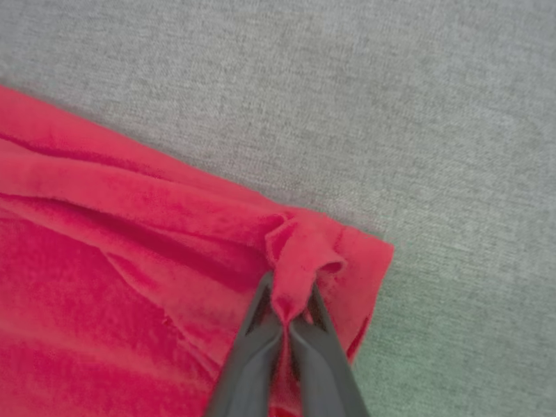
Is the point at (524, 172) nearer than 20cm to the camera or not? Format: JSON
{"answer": true}
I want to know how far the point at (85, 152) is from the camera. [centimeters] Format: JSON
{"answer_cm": 12.3}
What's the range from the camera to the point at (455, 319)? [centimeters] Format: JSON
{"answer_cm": 12.0}
